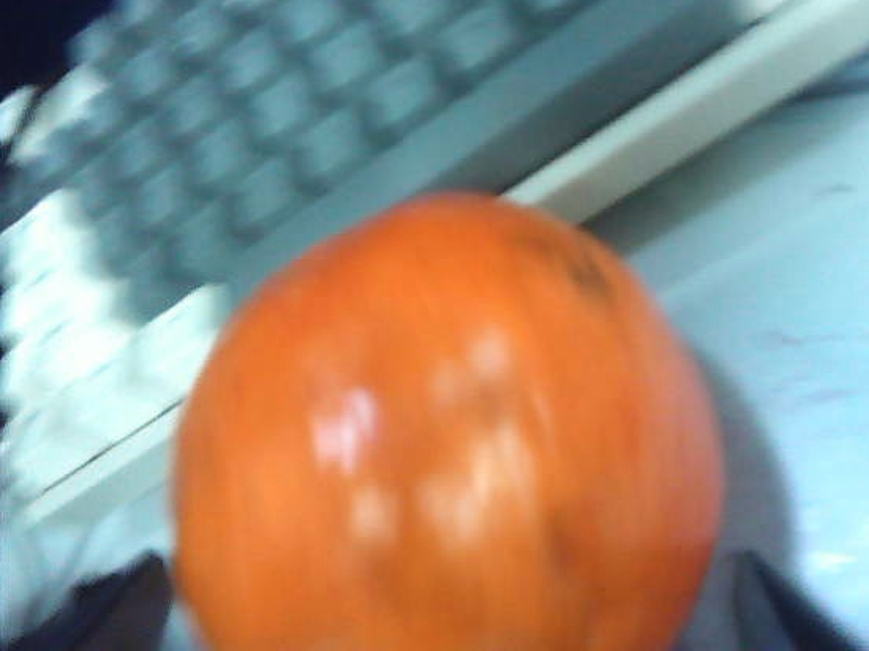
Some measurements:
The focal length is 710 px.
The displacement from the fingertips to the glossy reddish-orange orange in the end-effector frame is 2 mm right, 27 mm up and 5 mm back.
